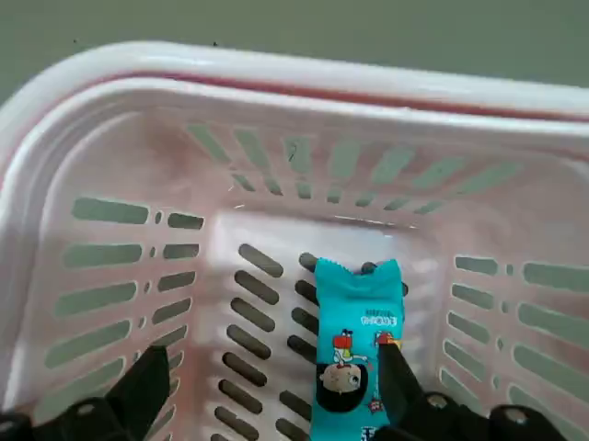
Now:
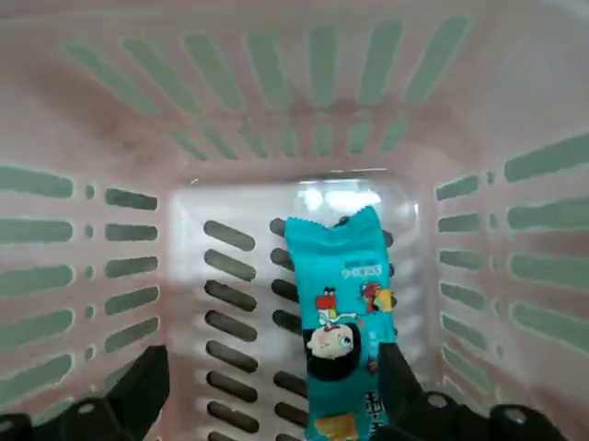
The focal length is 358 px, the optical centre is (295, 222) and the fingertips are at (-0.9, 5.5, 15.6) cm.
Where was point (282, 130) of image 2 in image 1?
[332, 188]
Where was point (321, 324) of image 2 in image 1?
[335, 361]
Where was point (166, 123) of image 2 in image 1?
[234, 169]
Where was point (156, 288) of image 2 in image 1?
[190, 299]
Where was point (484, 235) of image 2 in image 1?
[494, 316]
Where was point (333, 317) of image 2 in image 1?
[347, 357]
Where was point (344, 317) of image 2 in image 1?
[356, 359]
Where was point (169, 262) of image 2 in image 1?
[204, 275]
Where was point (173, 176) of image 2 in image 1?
[219, 199]
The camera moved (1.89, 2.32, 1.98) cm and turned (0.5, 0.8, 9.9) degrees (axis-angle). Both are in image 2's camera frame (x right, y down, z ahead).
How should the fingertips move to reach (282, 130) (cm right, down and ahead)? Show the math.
In image 1: (332, 188)
Lens distortion: small
Without the rotation = (332, 188) rotated by (-0.5, -0.8, -9.9) degrees = (321, 186)
Shift in y = 186 − 130 = 56 px
Pixels from centre = 186 − 222 = -36 px
Depth = (focal length × move down − pixels from centre × move ahead) ÷ shift = (358 × 2.32 − (-36) × 1.98) ÷ 56 = (830.56 − (-71.28)) ÷ 56 = 901.84 ÷ 56 = 16.1 cm
Right of the camera = (x − centre x) × depth ÷ focal length = (282 − 295) × 16.1 ÷ 358 = -0.6 cm
Down from the camera = (y − centre y) × depth ÷ focal length = (130 − 222) × 16.1 ÷ 358 = -4.1 cm
From the fingertips = (right, down, depth) − fingertips = (-0.6, -4.1, 16.1) − (-0.9, 5.5, 15.6) = (0.3, -9.6, 0.5) cm
Between the fingers? no
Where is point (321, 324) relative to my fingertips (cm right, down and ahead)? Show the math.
In image 1: (335, 361)
Lens distortion: small
Without the rotation = (335, 361) rotated by (-0.5, -0.8, -9.9) degrees = (354, 356)
Shift in x = 354 − 321 = 33 px
Pixels from centre = 354 − 295 = 59 px
Depth = (focal length × move right − pixels from centre × move ahead) ÷ shift = (358 × 1.89 − 59 × 1.98) ÷ 33 = (676.62 − 116.82) ÷ 33 = 559.8 ÷ 33 = 17.0 cm
Right of the camera = (x − centre x) × depth ÷ focal length = (321 − 295) × 17.0 ÷ 358 = 1.2 cm
Down from the camera = (y − centre y) × depth ÷ focal length = (324 − 222) × 17.0 ÷ 358 = 4.8 cm
From the fingertips = (right, down, depth) − fingertips = (1.2, 4.8, 17.0) − (-0.9, 5.5, 15.6) = (2.1, -0.7, 1.4) cm
Between the fingers? no
